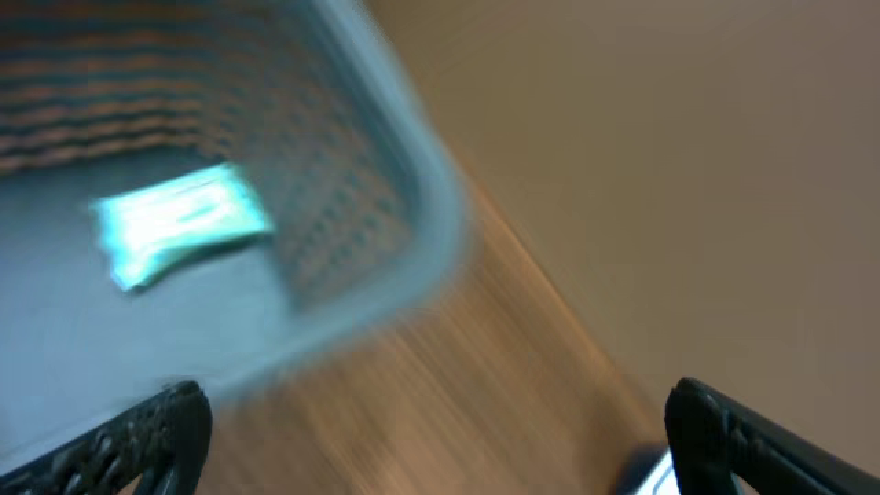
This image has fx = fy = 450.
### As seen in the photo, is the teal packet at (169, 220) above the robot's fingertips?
yes

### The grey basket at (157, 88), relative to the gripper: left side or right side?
left

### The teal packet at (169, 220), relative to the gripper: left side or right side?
left

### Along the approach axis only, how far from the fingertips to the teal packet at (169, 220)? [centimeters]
29.0 cm

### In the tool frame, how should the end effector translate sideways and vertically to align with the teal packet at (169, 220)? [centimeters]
23.9 cm left, 7.8 cm down

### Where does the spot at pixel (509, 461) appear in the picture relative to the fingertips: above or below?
below

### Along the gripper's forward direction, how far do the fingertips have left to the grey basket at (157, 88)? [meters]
0.323 m

